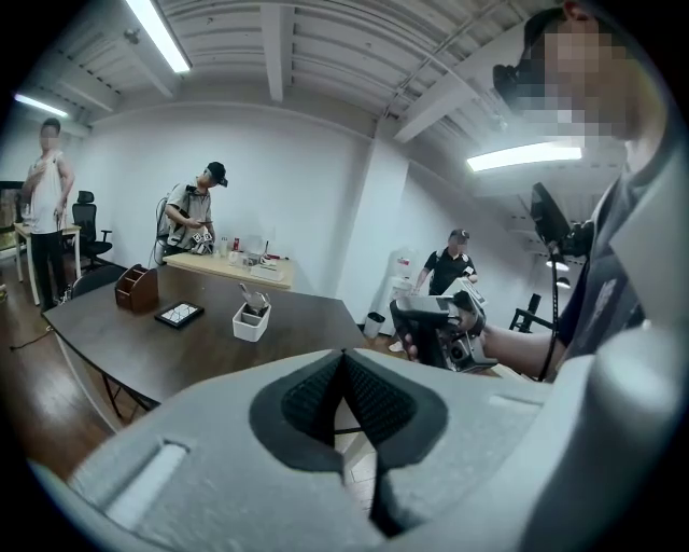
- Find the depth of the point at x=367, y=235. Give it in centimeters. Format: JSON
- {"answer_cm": 202.8}
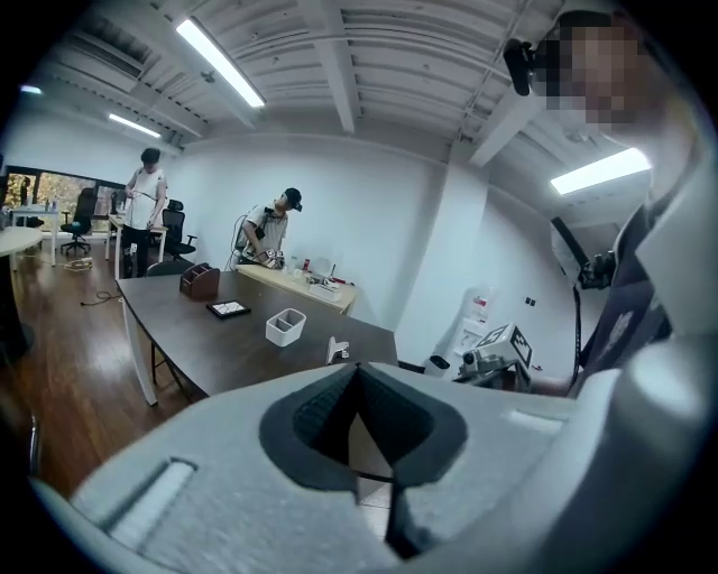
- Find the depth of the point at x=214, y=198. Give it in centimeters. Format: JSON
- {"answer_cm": 232.3}
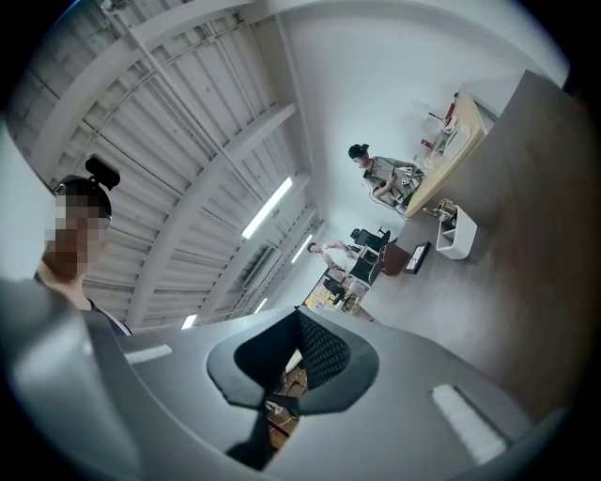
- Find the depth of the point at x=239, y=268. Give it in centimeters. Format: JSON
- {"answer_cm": 306.6}
